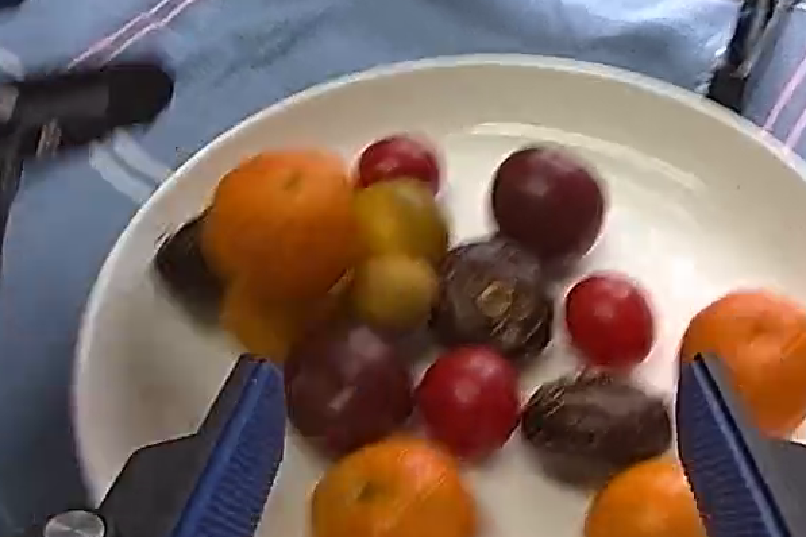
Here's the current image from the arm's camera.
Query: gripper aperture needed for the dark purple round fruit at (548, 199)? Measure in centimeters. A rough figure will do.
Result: 4
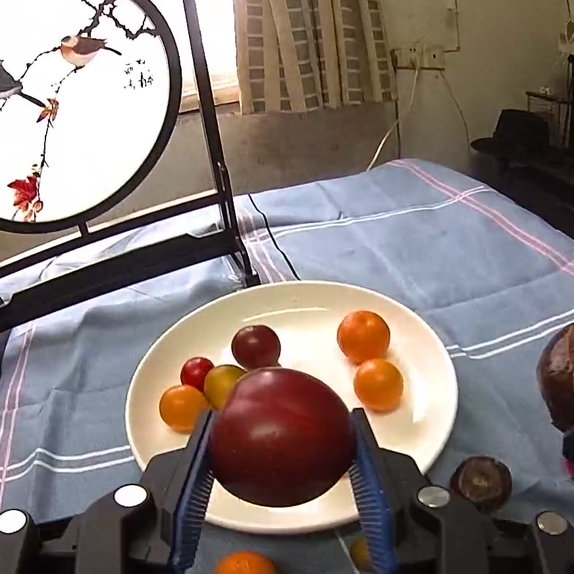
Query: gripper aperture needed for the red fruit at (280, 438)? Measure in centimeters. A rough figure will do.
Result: 4
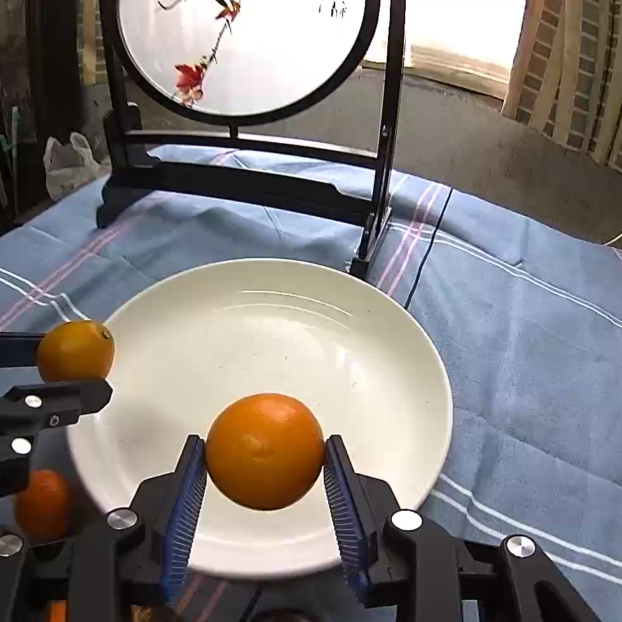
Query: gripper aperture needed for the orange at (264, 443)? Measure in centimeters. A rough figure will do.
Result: 4
